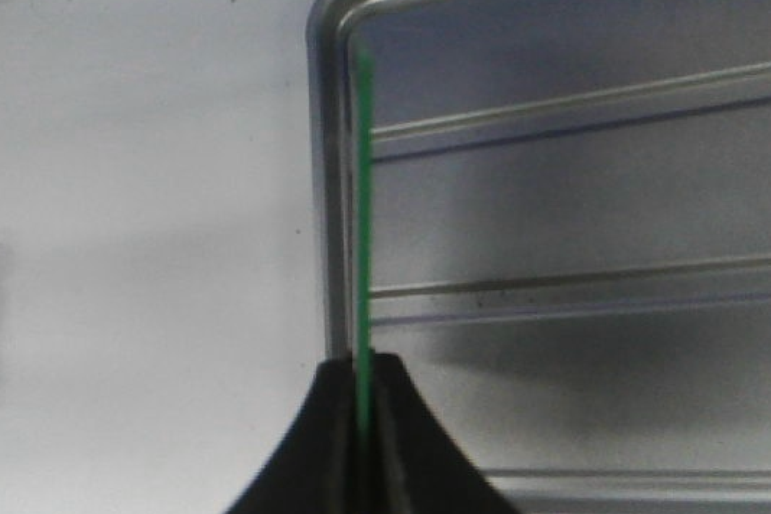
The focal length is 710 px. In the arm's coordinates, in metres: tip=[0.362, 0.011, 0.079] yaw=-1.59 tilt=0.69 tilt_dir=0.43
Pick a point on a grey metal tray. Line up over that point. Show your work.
Grey metal tray: pixel (594, 132)
Spot straight below the gripper: (458, 406)
Error right in the picture ~ 0.040 m
Error up in the picture ~ 0.067 m
Picture right, in the arm's axes = (cos(yaw), sin(yaw)) = (cos(-1.59), sin(-1.59)) = (-0.019, -1.000)
Picture up, in the arm's axes = (-sin(yaw), cos(yaw)) = (1.000, -0.019)
Move = error right * picture right + error up * picture up = 0.040 * (-0.019, -1.000) + 0.067 * (1.000, -0.019) = (0.066, -0.041) m
Target = tip + move = (0.362, 0.011) + (0.066, -0.041) = (0.428, -0.030) m
Length of the move = sqrt(0.066**2 + (-0.041)**2) = 0.078 m
Lined up before moving (within 0.02 m)? 0.078 >= 0.02, so no
